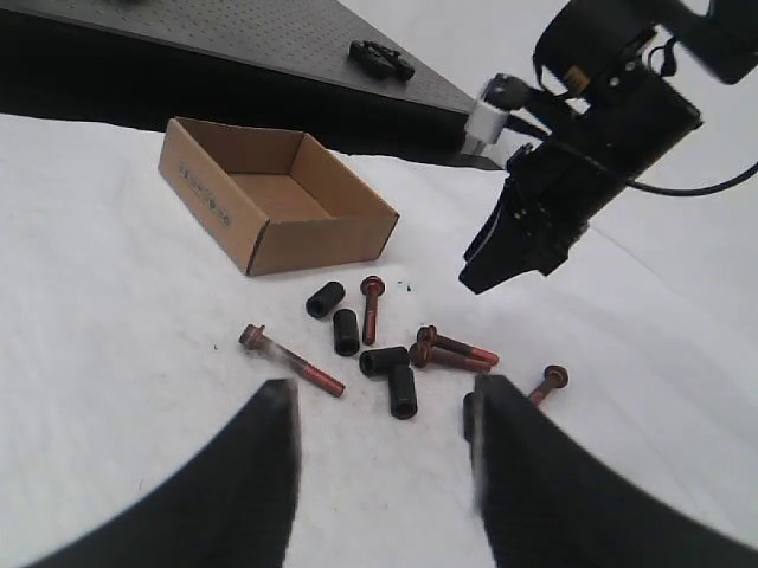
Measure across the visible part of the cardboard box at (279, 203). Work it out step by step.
Actual size ≈ 18.8 cm
Opposite edges: (176, 191), (397, 217)
Size in pixels = sqrt((397 - 176)^2 + (217 - 191)^2) = 223 px
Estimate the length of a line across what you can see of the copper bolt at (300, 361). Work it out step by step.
Actual size ≈ 7.2 cm
Opposite edges: (243, 331), (344, 385)
Size in pixels = sqrt((344 - 243)^2 + (385 - 331)^2) = 115 px
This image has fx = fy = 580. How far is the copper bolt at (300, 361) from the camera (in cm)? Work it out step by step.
Depth = focal length * actual size / size in pixels = 580 * 7.2 / 115 = 36.3 cm
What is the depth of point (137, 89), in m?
0.625
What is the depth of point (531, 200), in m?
0.405
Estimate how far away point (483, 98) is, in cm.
41.8
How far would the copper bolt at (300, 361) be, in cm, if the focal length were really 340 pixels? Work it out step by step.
Depth = focal length * actual size / size in pixels = 340 * 7.2 / 115 = 21.3 cm
